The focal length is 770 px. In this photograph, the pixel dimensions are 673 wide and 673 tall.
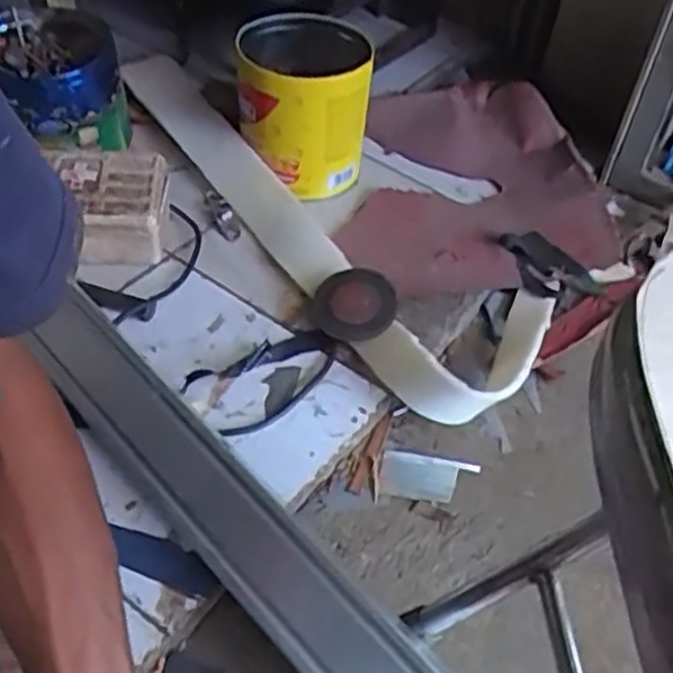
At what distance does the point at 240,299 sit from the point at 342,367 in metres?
0.131

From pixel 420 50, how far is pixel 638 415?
99.1 centimetres

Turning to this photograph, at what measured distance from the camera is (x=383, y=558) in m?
0.642

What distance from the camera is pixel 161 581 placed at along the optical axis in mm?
596

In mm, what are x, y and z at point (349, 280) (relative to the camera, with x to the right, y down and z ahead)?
(13, -56, 779)

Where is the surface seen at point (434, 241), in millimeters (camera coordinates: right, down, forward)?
(112, -108, 875)

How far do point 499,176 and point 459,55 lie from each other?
230 millimetres

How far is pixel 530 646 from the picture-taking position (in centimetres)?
58.3

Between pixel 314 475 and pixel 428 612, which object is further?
pixel 314 475

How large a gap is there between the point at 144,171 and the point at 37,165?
46.2 cm

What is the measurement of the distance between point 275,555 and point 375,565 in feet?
0.368

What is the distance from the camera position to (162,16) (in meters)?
1.097

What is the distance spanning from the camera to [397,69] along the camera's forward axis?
1155 mm

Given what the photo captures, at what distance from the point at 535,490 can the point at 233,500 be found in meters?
0.278

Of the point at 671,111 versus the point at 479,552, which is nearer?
the point at 479,552

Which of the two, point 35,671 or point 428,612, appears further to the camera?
point 428,612

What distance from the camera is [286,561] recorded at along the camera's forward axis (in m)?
0.561

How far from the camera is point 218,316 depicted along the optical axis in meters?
0.767

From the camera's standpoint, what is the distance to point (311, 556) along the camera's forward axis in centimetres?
56.0

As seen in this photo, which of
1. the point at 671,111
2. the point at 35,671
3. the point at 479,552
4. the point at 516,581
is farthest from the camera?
the point at 671,111

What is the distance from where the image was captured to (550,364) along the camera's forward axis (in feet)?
2.539

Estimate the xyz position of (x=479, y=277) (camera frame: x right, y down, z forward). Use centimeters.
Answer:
(15.9, -6.6, 85.2)

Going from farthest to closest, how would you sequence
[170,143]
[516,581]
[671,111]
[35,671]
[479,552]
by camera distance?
[671,111]
[170,143]
[479,552]
[516,581]
[35,671]
